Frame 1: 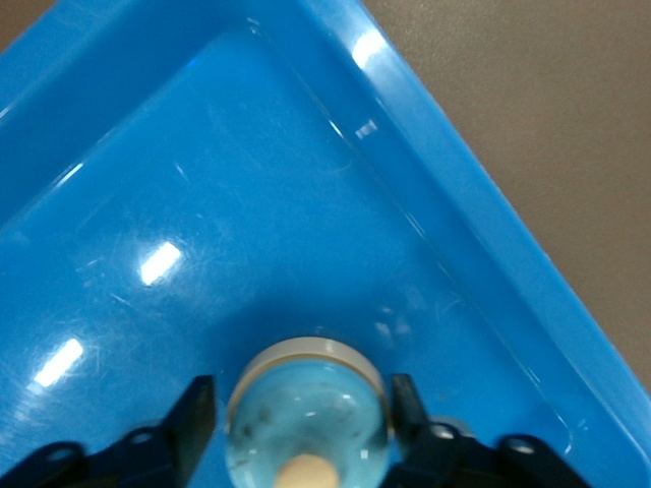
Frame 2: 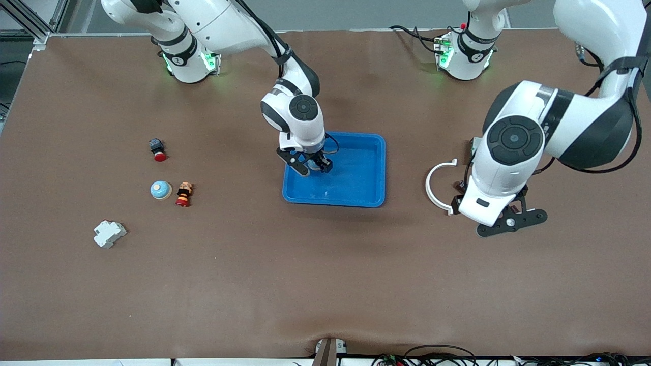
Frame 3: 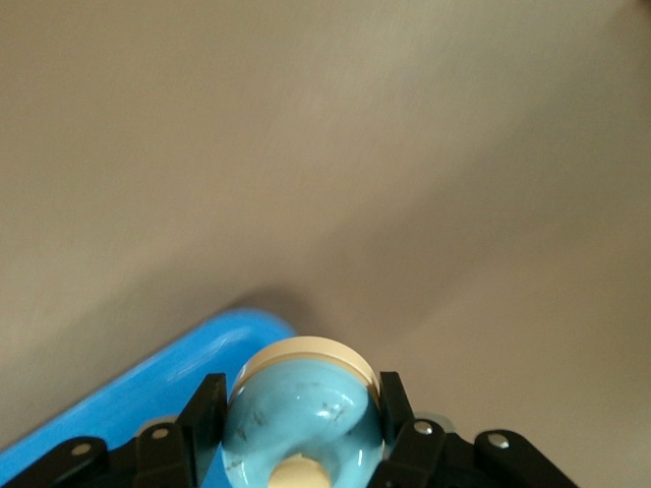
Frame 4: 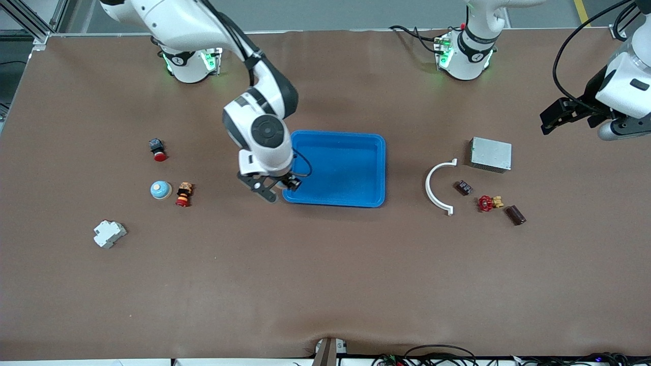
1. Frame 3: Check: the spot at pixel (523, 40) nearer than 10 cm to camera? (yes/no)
no
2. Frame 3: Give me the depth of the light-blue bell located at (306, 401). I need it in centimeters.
about 12.7 cm
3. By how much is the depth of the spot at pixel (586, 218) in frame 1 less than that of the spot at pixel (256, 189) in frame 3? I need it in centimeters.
9.5 cm
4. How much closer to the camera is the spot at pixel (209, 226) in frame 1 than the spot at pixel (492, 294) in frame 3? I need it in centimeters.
12.5 cm
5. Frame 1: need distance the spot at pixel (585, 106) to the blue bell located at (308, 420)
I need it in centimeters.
about 15.1 cm
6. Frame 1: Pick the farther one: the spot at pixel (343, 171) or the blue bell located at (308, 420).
the spot at pixel (343, 171)
